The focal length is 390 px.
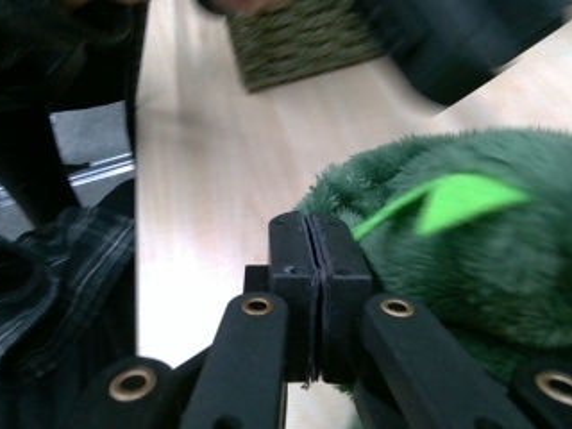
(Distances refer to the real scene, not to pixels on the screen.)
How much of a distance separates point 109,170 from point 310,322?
116.8 cm

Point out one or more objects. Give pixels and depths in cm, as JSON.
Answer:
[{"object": "plush", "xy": [515, 260], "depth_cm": 8.2}, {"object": "plaid sleeve", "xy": [22, 288], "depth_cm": 25.1}]

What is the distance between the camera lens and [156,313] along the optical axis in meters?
0.197

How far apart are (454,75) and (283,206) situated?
0.458 feet

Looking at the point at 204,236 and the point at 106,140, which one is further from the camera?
the point at 106,140

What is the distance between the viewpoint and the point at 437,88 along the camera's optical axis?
4.02 inches

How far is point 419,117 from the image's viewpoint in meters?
0.253

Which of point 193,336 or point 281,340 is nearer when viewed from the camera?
point 281,340

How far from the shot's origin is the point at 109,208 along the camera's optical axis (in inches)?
11.87

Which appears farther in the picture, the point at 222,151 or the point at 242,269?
the point at 222,151

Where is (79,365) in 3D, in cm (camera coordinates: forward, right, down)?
(24.6, -13.6, 9.9)

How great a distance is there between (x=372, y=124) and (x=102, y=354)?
23.5 centimetres

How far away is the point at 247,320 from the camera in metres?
0.068

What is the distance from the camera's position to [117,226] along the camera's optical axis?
0.289 metres

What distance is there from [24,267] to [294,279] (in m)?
0.257

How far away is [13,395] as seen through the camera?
22.8cm

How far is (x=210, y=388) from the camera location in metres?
0.053

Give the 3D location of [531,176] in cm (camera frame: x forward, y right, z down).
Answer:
(8.3, 5.1, -0.8)
